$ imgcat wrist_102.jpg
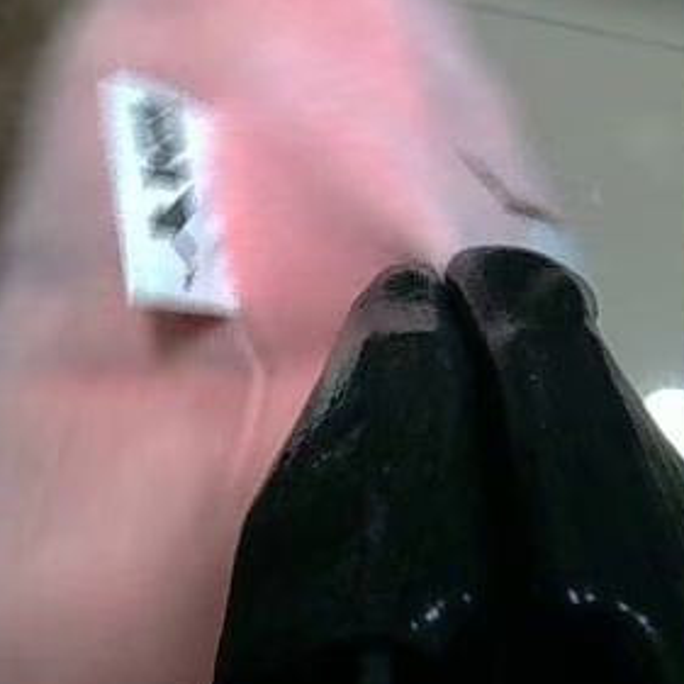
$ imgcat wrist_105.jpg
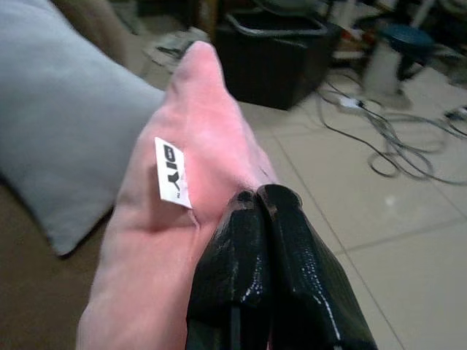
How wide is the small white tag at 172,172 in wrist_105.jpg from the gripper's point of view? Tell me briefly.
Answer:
0.5 inches, roughly.
